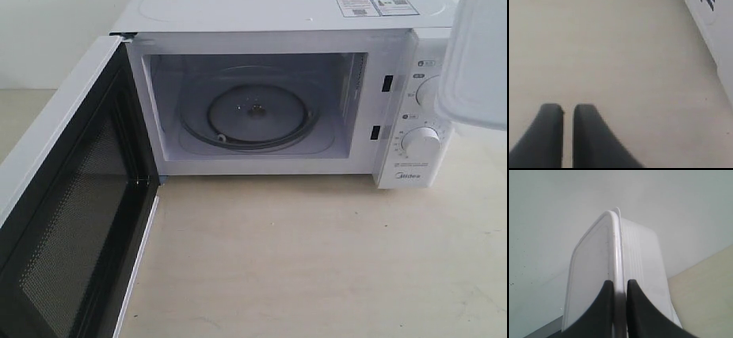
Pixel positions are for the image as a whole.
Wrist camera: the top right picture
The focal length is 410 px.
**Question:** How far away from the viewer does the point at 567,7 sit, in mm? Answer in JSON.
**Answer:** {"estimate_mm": 578}

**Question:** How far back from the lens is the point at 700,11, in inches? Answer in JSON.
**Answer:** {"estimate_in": 18.8}

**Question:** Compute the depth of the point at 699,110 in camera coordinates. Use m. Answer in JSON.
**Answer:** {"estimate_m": 0.414}

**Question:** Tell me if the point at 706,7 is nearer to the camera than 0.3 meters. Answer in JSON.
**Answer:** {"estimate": false}

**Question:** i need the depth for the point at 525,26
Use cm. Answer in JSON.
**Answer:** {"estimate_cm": 53.6}

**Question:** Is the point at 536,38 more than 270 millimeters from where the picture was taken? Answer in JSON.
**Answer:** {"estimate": true}

